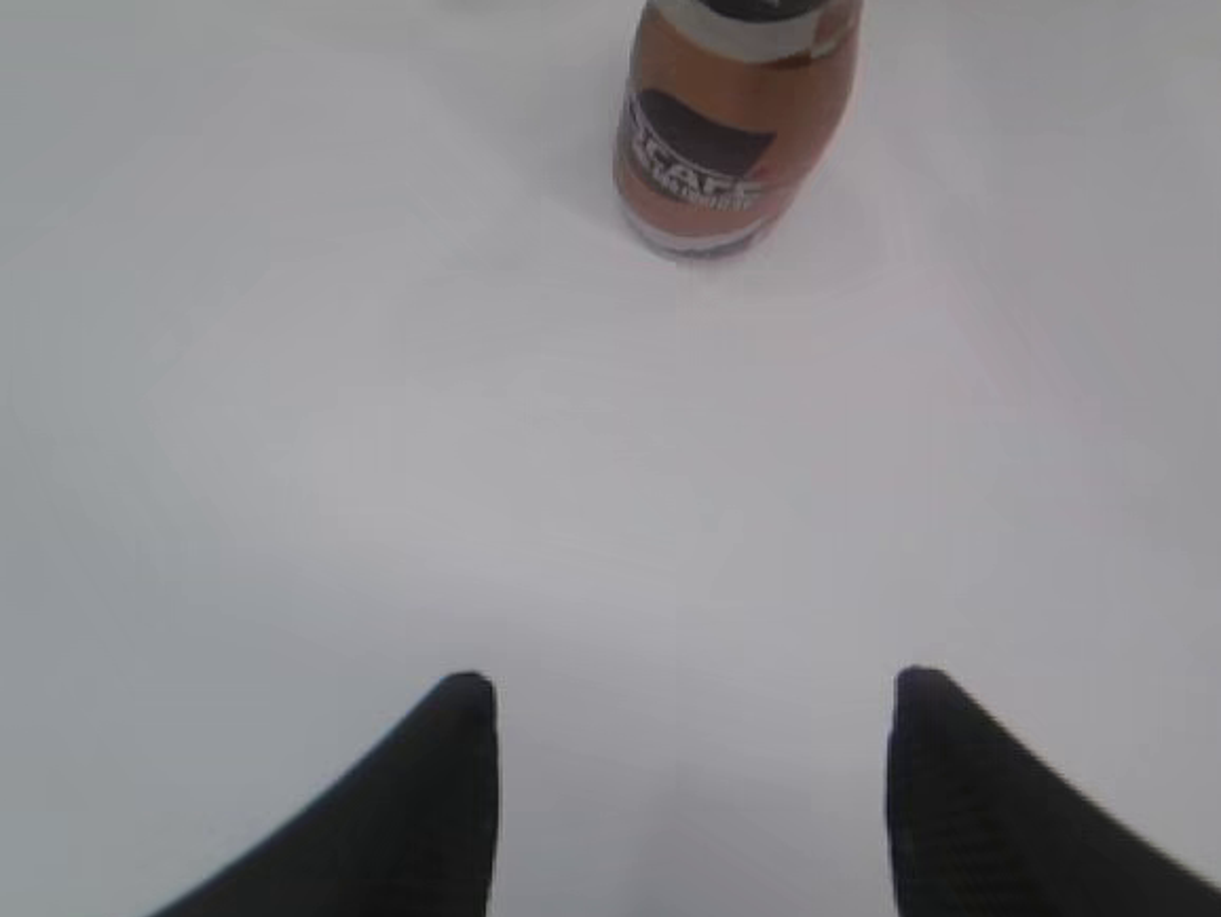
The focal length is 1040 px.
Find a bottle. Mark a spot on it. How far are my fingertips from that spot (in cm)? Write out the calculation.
Where the fingertips would meet: at (695, 746), depth: about 12.0 cm
Bottle: at (740, 83), depth: about 22.3 cm
Ahead = object depth - fingertip depth = 22.3 - 12.0 = 10.3 cm
Right of the fingertips: about 1.1 cm
Down from the fingertips: about -11.5 cm
Distance = sqrt(ahead^2 + right^2 + down^2) = sqrt(10.3^2 + 1.1^2 + (-11.5)^2) = 15.5 cm
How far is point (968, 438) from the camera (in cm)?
32.1
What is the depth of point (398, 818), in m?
0.09
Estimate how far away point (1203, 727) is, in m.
0.32
